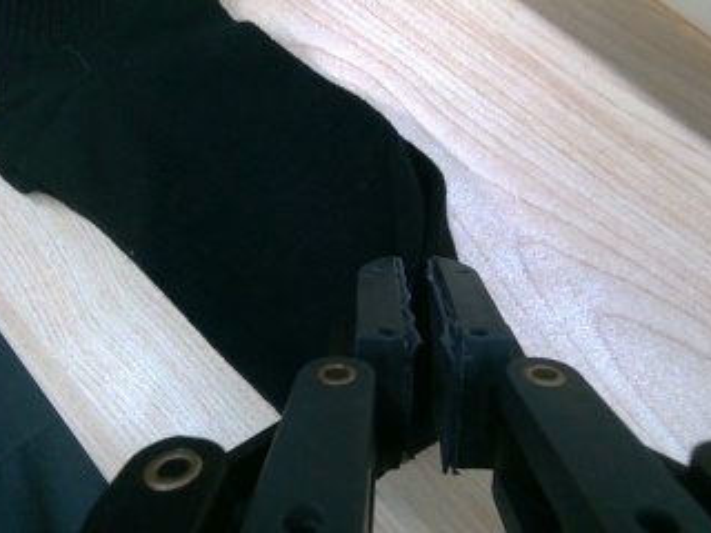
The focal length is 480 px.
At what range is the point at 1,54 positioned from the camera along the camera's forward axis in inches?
6.81

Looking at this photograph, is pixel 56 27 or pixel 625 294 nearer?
pixel 625 294

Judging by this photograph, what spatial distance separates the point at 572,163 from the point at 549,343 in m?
0.051

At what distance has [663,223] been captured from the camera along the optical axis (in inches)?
5.01

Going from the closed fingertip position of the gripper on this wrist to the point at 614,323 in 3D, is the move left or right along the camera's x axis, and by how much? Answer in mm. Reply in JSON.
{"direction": "right", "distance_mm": 56}

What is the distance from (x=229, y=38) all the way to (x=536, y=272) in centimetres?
12.3

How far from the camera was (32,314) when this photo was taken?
6.24 inches

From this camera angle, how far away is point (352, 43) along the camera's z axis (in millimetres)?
154

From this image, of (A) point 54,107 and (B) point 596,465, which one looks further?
(A) point 54,107

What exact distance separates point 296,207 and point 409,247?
0.036 metres

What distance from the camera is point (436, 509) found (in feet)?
0.414

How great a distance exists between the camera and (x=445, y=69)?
0.147m

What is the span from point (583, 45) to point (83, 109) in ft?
0.533

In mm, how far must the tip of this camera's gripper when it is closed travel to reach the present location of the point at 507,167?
54

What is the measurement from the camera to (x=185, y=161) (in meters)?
0.153

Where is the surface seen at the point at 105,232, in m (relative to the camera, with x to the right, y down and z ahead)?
(-0.078, -0.011, 0.154)

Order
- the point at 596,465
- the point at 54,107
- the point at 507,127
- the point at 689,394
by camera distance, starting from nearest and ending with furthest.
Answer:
1. the point at 596,465
2. the point at 689,394
3. the point at 507,127
4. the point at 54,107

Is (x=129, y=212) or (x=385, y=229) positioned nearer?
(x=385, y=229)

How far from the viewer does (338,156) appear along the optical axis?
0.140 m

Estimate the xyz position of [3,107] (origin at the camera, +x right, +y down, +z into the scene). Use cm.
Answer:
(-12.2, -5.5, 17.1)

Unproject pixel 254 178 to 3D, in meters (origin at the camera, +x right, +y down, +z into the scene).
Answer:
(-0.030, -0.026, 0.145)

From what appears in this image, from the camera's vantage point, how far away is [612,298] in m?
0.127

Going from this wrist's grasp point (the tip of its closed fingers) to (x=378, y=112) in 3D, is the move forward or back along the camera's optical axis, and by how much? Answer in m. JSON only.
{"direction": "forward", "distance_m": 0.030}

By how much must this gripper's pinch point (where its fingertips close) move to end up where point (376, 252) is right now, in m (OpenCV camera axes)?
(-0.007, -0.010, 0.015)

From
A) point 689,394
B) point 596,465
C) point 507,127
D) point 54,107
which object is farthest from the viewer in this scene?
point 54,107

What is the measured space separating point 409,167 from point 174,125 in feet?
0.264

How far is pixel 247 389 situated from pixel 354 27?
117 mm
